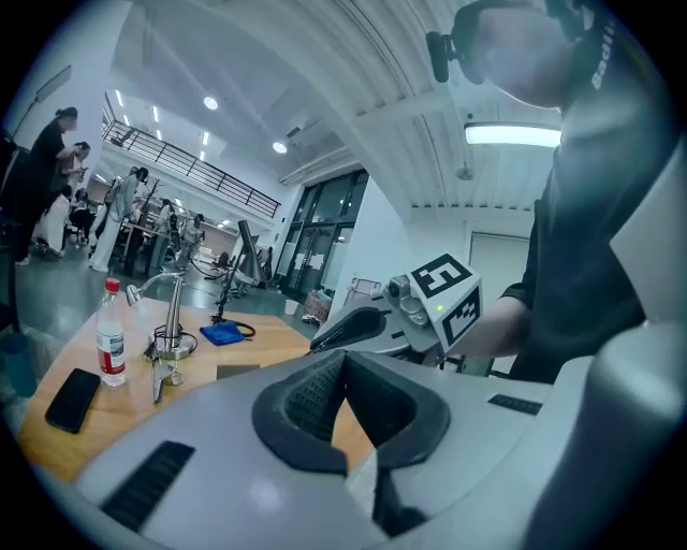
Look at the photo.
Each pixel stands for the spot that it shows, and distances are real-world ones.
straight-line distance the spot at (381, 223) to the spot at (261, 268) ... 2.91 m.
the spot at (212, 242) → the spot at (368, 149) length ... 5.51 m.
farther-by the spot at (237, 294) vs the spot at (261, 268) ... 2.28 m.
